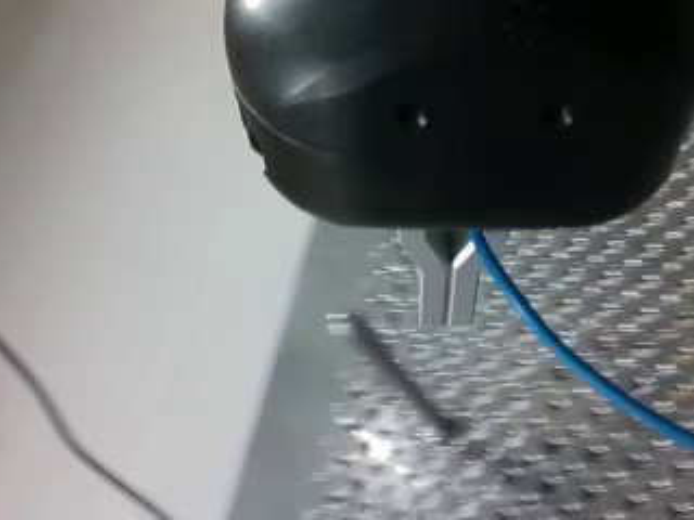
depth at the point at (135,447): 41cm
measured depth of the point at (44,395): 46cm
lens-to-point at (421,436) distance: 36cm
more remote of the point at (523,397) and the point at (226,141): the point at (226,141)
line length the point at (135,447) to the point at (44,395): 9cm
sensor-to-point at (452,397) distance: 36cm
